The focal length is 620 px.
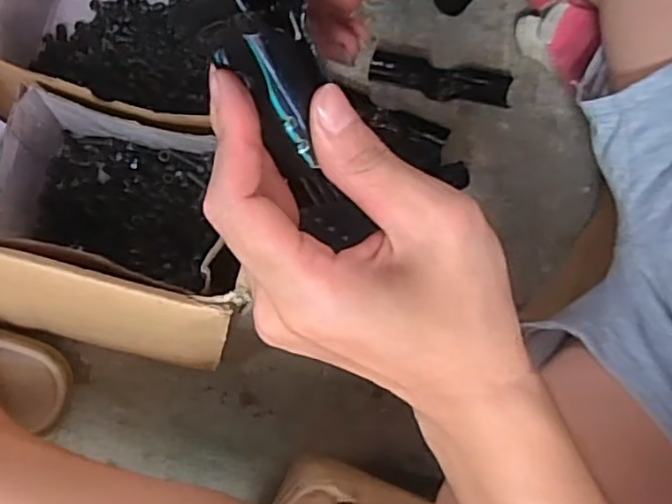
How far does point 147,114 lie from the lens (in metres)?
0.450

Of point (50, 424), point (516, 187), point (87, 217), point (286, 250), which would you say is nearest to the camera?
point (286, 250)

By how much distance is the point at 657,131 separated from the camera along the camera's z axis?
1.669ft

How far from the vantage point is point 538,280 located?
615 millimetres

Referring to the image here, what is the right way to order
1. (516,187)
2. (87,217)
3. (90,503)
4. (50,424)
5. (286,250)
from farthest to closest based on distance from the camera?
1. (516,187)
2. (87,217)
3. (50,424)
4. (90,503)
5. (286,250)

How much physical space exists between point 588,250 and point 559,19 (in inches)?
8.09

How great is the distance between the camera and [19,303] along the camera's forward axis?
1.413 ft

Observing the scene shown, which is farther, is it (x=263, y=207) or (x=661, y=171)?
(x=661, y=171)

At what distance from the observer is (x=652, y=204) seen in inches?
19.71

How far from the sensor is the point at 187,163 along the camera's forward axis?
523mm

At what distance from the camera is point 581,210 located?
629mm

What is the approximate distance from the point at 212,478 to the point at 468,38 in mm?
471

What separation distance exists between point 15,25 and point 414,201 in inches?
17.85

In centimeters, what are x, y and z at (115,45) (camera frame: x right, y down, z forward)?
(-20.4, -19.1, 54.6)

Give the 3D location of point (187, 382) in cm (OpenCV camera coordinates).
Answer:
(-12.9, 11.2, 52.0)

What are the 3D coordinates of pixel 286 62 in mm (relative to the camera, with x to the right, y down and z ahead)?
(-19, -65, 214)

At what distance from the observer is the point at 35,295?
0.417 m

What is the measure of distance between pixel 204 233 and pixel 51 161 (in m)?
0.157

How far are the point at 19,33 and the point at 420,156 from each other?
0.377 metres

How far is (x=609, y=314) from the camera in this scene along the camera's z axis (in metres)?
0.502

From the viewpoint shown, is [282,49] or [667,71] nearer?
[282,49]

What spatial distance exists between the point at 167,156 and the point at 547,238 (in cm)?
34.5
